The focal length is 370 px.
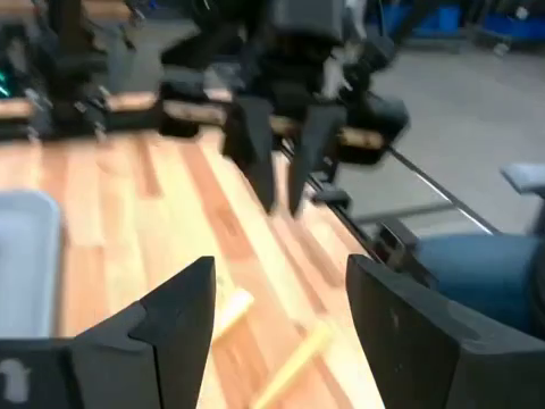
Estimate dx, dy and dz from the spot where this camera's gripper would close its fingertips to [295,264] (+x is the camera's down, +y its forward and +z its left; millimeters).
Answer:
(53, 343, -24)

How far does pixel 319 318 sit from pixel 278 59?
10.34 inches

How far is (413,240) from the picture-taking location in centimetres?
43.1

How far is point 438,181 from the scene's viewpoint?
240.5 cm

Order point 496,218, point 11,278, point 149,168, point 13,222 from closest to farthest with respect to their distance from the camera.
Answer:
point 11,278, point 13,222, point 149,168, point 496,218

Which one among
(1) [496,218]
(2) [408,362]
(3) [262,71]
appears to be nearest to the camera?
(2) [408,362]

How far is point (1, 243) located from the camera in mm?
413

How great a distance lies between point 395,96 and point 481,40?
2.77 m

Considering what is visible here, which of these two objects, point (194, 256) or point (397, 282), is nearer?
point (397, 282)

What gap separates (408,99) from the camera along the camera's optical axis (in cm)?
361.4

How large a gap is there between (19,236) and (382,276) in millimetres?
474

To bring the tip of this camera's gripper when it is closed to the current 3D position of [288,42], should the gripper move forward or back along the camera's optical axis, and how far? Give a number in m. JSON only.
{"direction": "forward", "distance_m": 0.137}

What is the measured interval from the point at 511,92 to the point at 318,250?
4.66m

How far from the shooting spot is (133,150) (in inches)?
24.60

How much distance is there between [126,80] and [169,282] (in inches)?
119.52

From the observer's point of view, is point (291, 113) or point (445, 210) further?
point (445, 210)

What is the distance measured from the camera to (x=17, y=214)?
1.482ft

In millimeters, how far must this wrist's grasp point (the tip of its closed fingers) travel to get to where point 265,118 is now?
163

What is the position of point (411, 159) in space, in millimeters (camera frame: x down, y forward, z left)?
(-309, 2599, -957)

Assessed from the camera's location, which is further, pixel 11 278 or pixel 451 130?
pixel 451 130

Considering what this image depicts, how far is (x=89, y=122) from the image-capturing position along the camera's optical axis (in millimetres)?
636

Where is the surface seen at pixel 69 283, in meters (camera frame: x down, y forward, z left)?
(0.086, 0.384, 0.220)

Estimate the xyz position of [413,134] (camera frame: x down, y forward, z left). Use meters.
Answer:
(-0.546, 2.948, -1.103)

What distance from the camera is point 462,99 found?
381.3 cm

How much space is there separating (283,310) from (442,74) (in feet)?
15.93

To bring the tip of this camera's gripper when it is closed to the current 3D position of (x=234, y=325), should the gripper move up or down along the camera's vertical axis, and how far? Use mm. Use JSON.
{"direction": "down", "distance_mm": 103}

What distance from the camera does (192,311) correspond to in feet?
0.25
